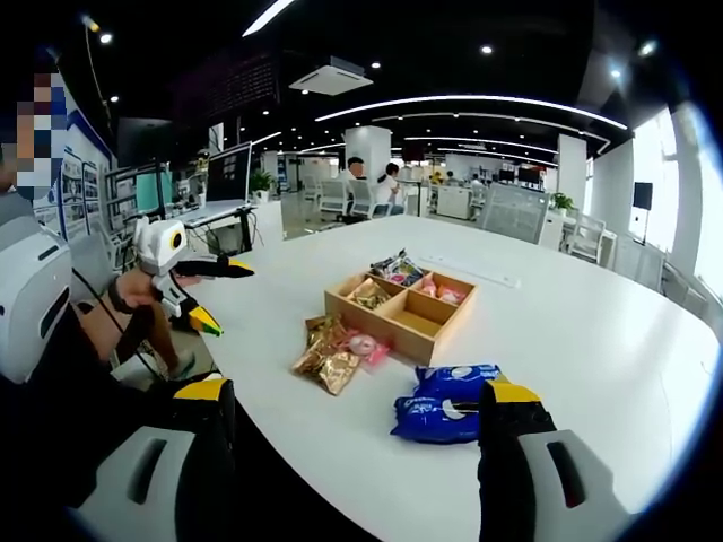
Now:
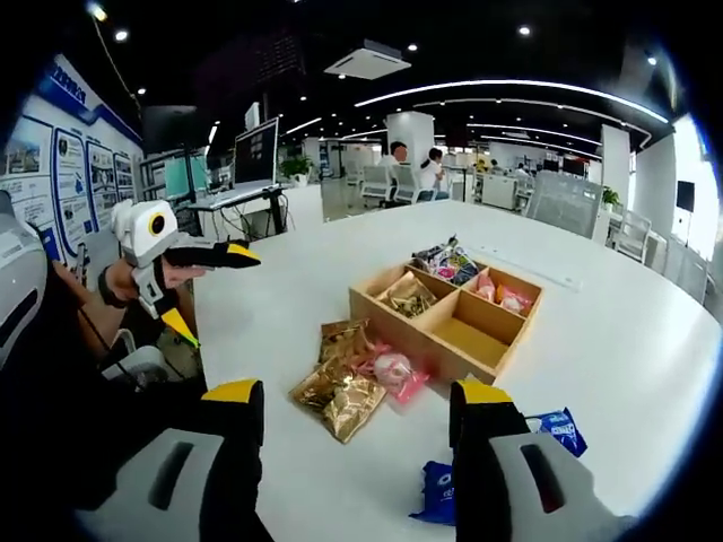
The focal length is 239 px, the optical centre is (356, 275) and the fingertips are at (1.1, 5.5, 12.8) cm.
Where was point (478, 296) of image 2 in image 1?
[422, 293]
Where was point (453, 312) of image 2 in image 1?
[404, 305]
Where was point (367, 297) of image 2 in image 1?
[339, 297]
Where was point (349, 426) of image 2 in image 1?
[337, 384]
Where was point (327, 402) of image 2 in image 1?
[319, 370]
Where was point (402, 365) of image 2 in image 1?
[369, 341]
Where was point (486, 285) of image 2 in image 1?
[429, 285]
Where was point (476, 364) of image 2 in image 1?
[420, 335]
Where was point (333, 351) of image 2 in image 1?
[318, 336]
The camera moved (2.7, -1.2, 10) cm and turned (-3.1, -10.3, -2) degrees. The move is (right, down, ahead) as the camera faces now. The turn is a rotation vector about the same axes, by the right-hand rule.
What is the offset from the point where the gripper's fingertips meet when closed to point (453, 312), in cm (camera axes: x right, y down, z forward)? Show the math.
In image 1: (404, 305)
Lens distortion: too large to triangulate
Depth by eye ≈ 29.3 cm
Right of the camera ≈ 12.7 cm
Down from the camera ≈ 4.8 cm
Offset = (right, down, depth) - fingertips = (12.7, 4.8, 29.3) - (1.1, 5.5, 12.8) = (11.6, -0.7, 16.5) cm
Would the fingertips close on that exact spot? no
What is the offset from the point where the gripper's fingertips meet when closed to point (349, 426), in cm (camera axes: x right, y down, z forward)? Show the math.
In image 1: (337, 384)
Lens distortion: too large to triangulate
Depth by eye ≈ 16.9 cm
Right of the camera ≈ -0.6 cm
Down from the camera ≈ 12.5 cm
Offset = (right, down, depth) - fingertips = (-0.6, 12.5, 16.9) - (1.1, 5.5, 12.8) = (-1.7, 7.0, 4.1) cm
Would the fingertips close on that exact spot? no
